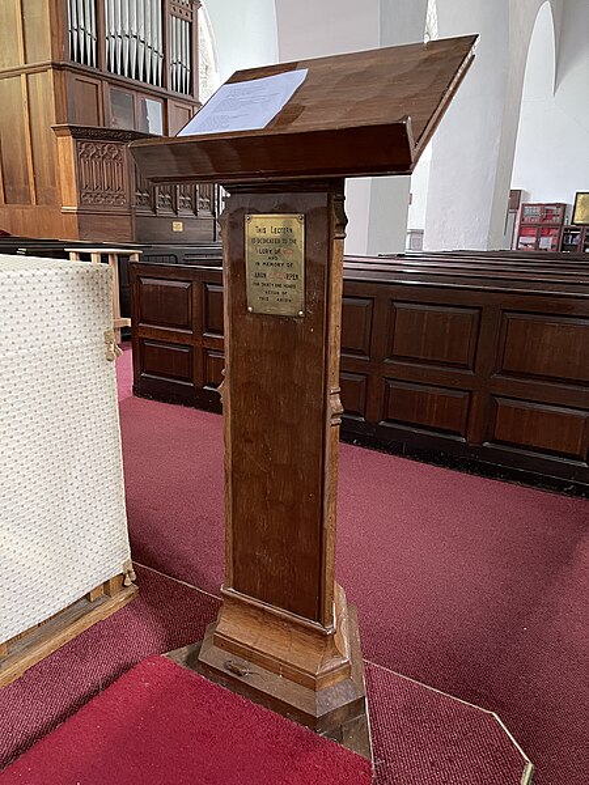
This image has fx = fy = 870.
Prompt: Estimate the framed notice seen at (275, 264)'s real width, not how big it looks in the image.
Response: 0.11 m.

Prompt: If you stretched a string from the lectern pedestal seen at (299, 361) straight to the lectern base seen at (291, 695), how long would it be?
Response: 0.66 m.

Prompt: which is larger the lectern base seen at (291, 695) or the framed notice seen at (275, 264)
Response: The lectern base.

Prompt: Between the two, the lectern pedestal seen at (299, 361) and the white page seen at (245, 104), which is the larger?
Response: The lectern pedestal.

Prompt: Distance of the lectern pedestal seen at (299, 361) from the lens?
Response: 1.61 m.

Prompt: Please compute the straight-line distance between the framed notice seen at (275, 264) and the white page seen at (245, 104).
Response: 0.32 m.

